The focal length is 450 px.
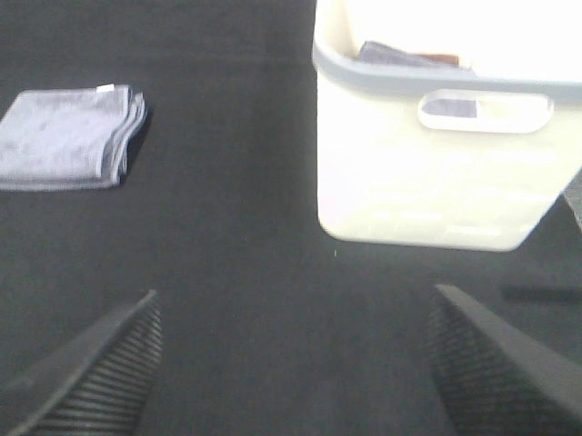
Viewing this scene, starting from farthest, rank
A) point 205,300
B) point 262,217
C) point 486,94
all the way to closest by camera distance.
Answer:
point 262,217 > point 205,300 > point 486,94

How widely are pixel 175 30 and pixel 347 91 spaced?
0.549 meters

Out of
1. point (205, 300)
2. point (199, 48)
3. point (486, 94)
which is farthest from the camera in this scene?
point (199, 48)

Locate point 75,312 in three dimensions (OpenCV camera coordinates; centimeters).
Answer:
(-19.8, 10.2, 42.2)

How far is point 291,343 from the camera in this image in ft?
1.316

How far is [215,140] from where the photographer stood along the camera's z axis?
0.585 metres

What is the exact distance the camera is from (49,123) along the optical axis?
0.575 m

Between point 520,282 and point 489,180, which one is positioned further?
point 520,282

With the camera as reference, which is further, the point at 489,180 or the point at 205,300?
the point at 205,300

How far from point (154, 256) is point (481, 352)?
1.354 feet

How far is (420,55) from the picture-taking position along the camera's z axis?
0.682 m

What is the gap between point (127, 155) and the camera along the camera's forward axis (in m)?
0.566

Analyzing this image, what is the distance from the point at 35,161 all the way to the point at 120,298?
8.46 inches

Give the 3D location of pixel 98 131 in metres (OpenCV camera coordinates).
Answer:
(-0.233, -0.086, 0.555)

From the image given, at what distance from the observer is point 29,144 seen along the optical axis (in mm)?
548

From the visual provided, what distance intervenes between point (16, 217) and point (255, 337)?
300mm

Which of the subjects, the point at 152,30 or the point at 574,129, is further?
the point at 152,30

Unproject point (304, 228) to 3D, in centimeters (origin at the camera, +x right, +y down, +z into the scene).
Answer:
(1.4, 2.8, 48.7)

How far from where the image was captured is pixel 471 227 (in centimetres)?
43.5

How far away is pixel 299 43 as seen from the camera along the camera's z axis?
0.748 meters

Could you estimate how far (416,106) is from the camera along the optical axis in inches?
12.84

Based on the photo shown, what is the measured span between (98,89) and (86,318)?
1.216 feet

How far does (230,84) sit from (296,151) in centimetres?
17.4
